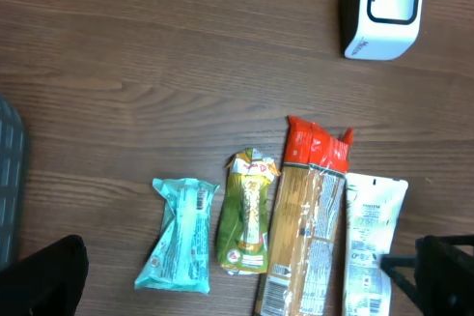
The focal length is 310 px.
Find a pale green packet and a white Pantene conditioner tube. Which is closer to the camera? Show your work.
Pale green packet: pixel (175, 271), depth ≈ 33.9 cm
White Pantene conditioner tube: pixel (375, 193), depth ≈ 39.1 cm
Depths: 33.9 < 39.1
Closer: pale green packet
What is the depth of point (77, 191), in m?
0.37
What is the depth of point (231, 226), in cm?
35.5
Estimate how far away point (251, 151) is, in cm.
37.8
